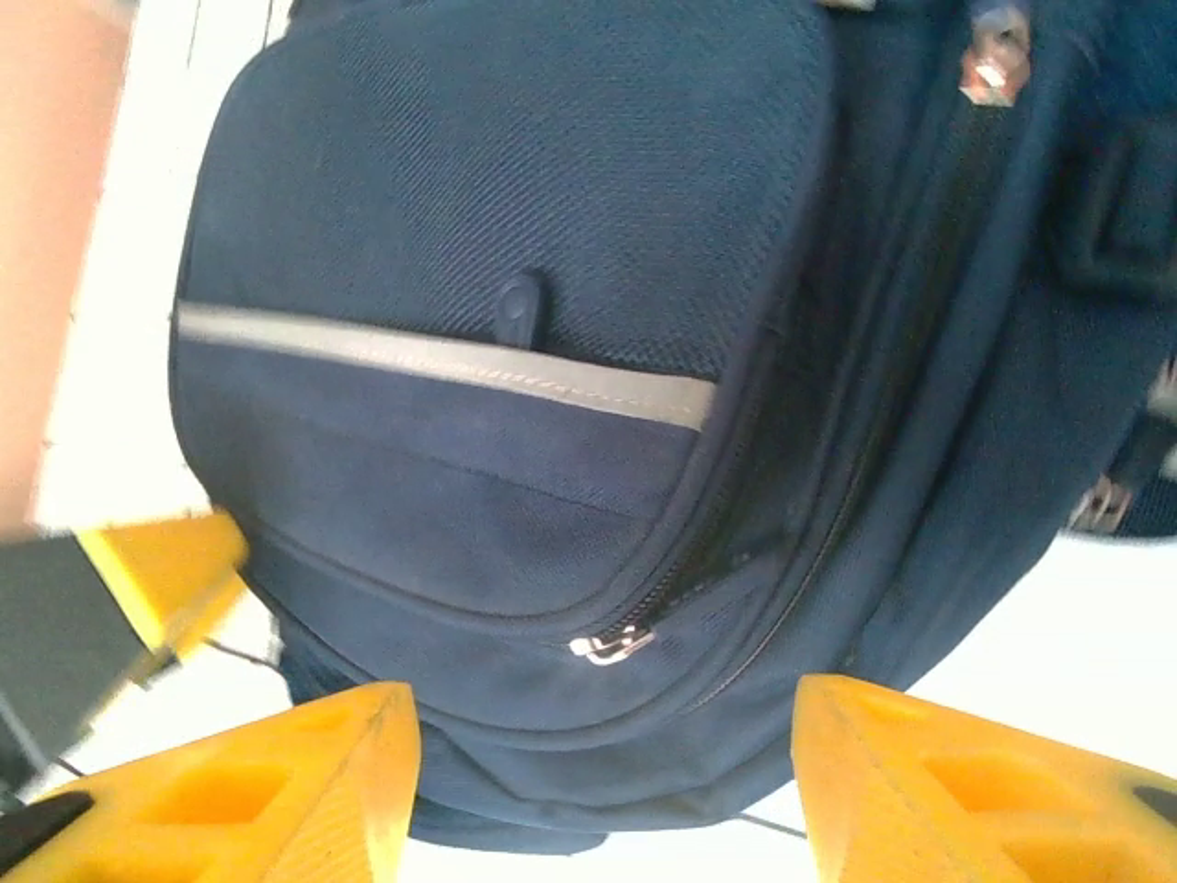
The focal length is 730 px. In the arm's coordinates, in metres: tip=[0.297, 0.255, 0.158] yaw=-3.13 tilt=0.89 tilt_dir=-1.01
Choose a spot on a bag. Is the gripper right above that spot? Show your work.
Bag: at (651, 363)
Going straight down, the gripper lands at: (726, 695)
Gap right in the image ≈ -0.010 m
Gap up in the image ≈ 0.062 m
Image right, in the arm's axes = (cos(yaw), sin(yaw)) = (cos(-3.13), sin(-3.13)) = (-1.000, -0.012)
Image up, in the arm's axes = (-sin(yaw), cos(yaw)) = (0.012, -1.000)
Move = gap right × image right + gap up × image up = -0.010 × (-1.000, -0.012) + 0.062 × (0.012, -1.000) = (0.011, -0.062) m
Target = tip + move = (0.297, 0.255) + (0.011, -0.062) = (0.308, 0.193) m
Distance to move = √(0.011² + (-0.062)²) = 0.063 m
Lined up (within 0.02 m)? 0.063 ≥ 0.02, so no
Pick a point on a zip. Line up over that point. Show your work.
Zip: at (933, 240)
Going straight down, the gripper lands at: (726, 695)
Gap right in the image ≈ 0.041 m
Gap up in the image ≈ 0.083 m
Image right, in the arm's axes = (cos(yaw), sin(yaw)) = (cos(-3.13), sin(-3.13)) = (-1.000, -0.012)
Image up, in the arm's axes = (-sin(yaw), cos(yaw)) = (0.012, -1.000)
Move = gap right × image right + gap up × image up = 0.041 × (-1.000, -0.012) + 0.083 × (0.012, -1.000) = (-0.040, -0.083) m
Target = tip + move = (0.297, 0.255) + (-0.040, -0.083) = (0.257, 0.172) m
Distance to move = √((-0.040)² + (-0.083)²) = 0.092 m
Lined up already (within 0.02 m)? 0.092 ≥ 0.02, so no
